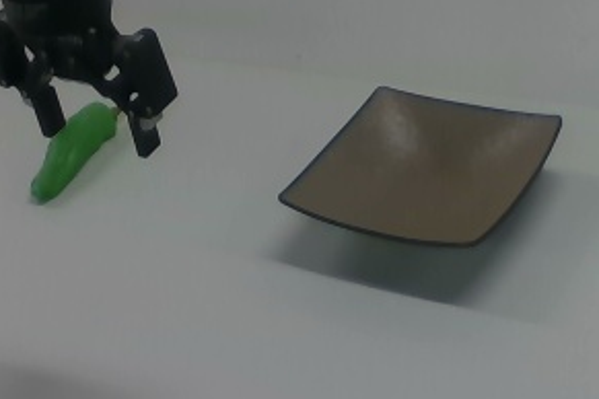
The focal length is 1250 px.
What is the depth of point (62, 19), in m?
0.866
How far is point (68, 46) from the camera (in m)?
0.904
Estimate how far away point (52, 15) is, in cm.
86.2
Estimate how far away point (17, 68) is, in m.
0.967
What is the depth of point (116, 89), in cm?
90.7
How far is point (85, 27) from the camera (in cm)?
87.8
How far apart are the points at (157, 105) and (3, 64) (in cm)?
13.9
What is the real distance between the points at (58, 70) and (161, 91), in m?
0.082
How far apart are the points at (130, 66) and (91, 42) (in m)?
0.035
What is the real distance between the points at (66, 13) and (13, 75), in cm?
11.9
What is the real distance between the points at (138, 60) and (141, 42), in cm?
1.3
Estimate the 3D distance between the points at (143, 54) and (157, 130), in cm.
7.5
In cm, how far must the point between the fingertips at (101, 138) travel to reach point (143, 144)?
5.1
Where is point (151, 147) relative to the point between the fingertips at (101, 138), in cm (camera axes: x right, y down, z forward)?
4.4, 0.6, -3.4
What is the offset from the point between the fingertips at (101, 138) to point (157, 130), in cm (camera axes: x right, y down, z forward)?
4.8, -0.6, -3.3
